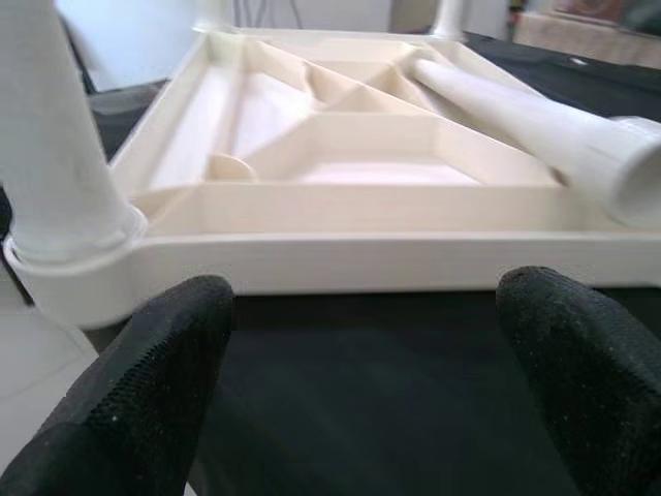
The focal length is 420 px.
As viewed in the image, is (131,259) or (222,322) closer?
(222,322)

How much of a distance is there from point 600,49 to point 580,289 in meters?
1.15

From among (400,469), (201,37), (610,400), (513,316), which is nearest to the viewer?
(610,400)

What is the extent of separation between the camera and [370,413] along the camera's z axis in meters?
0.17

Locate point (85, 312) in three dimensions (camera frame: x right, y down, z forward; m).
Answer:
(-0.103, 0.031, 0.177)

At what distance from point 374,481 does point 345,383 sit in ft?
0.13

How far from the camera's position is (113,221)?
0.572 feet

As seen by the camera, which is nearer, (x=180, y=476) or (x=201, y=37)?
(x=180, y=476)

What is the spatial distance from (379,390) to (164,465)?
12.4 cm

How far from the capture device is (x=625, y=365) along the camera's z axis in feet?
0.20

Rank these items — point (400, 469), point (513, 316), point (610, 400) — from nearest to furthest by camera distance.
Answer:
point (610, 400)
point (513, 316)
point (400, 469)

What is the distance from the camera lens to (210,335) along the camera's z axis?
83mm

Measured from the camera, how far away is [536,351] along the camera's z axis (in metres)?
0.08

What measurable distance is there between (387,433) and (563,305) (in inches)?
4.40

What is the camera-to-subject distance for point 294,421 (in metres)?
0.17

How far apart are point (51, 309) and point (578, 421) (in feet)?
0.62

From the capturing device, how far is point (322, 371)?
0.18 m

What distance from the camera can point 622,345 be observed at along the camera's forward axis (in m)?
0.06

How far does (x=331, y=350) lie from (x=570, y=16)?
1131mm

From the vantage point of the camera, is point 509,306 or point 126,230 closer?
point 509,306

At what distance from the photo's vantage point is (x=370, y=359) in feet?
0.61

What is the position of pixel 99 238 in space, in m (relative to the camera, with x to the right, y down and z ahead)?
(-0.093, -0.001, 0.171)

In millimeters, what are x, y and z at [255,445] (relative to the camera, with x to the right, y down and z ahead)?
(-28, 79, 161)
